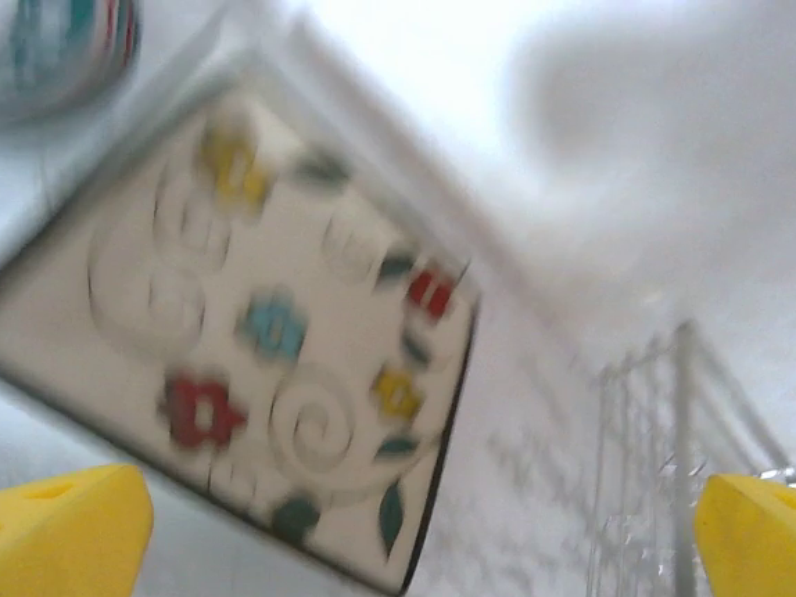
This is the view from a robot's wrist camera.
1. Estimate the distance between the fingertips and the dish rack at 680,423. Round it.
approximately 39cm
